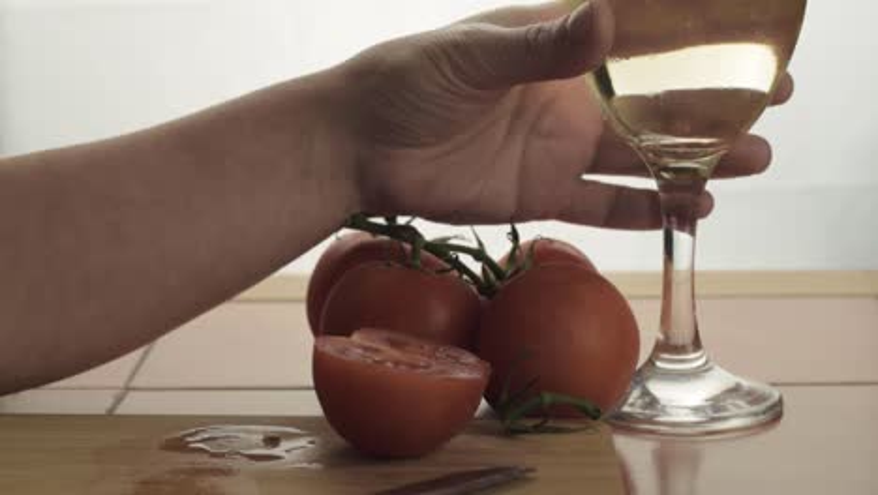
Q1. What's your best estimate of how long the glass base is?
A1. 6.6 centimeters

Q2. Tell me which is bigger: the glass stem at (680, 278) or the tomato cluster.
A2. the tomato cluster

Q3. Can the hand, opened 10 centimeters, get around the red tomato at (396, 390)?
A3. yes

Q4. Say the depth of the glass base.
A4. 112.6 centimeters

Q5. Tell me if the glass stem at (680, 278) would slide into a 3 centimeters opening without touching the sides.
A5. yes

